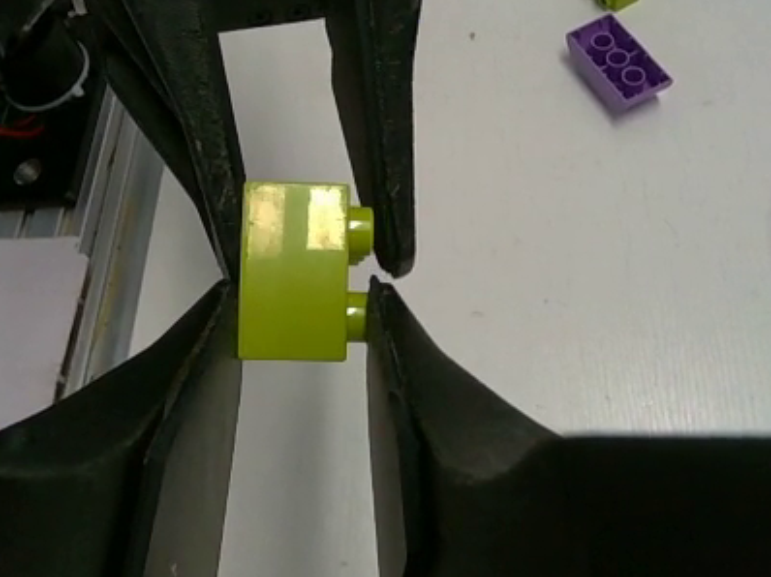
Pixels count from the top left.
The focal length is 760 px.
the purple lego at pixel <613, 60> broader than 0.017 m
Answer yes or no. Yes
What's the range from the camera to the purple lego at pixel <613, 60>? Approx. 18.2 in
